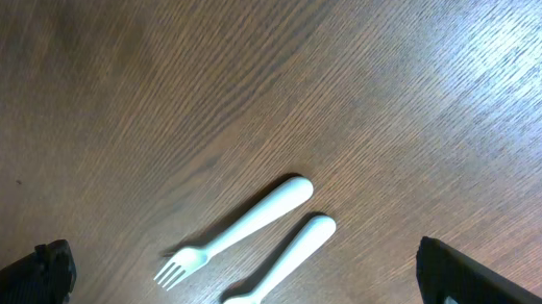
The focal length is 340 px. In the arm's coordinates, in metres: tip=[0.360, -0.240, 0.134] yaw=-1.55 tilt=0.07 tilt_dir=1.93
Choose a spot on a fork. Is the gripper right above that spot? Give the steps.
Fork: at (292, 194)
Spot straight below the gripper: (251, 95)
Error right in the picture ≈ 0.031 m
Error up in the picture ≈ -0.073 m
Picture right, in the arm's axes = (cos(yaw), sin(yaw)) = (cos(-1.55), sin(-1.55)) = (0.021, -1.000)
Picture up, in the arm's axes = (-sin(yaw), cos(yaw)) = (1.000, 0.021)
Move = error right × picture right + error up × picture up = 0.031 × (0.021, -1.000) + (-0.073) × (1.000, 0.021) = (-0.072, -0.033) m
Goal = tip + move = (0.360, -0.240) + (-0.072, -0.033) = (0.288, -0.273) m
Distance to move = √((-0.072)² + (-0.033)²) = 0.079 m
Lined up (within 0.02 m)? 0.079 ≥ 0.02, so no
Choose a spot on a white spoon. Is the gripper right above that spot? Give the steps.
White spoon: at (238, 303)
Spot straight below the gripper: (251, 95)
Error right in the picture ≈ -0.008 m
Error up in the picture ≈ -0.197 m
Picture right, in the arm's axes = (cos(yaw), sin(yaw)) = (cos(-1.55), sin(-1.55)) = (0.021, -1.000)
Picture up, in the arm's axes = (-sin(yaw), cos(yaw)) = (1.000, 0.021)
Move = error right × picture right + error up × picture up = -0.008 × (0.021, -1.000) + (-0.197) × (1.000, 0.021) = (-0.197, 0.004) m
Goal = tip + move = (0.360, -0.240) + (-0.197, 0.004) = (0.163, -0.236) m
Distance to move = √((-0.197)² + 0.004²) = 0.197 m
Lined up (within 0.02 m)? 0.197 ≥ 0.02, so no
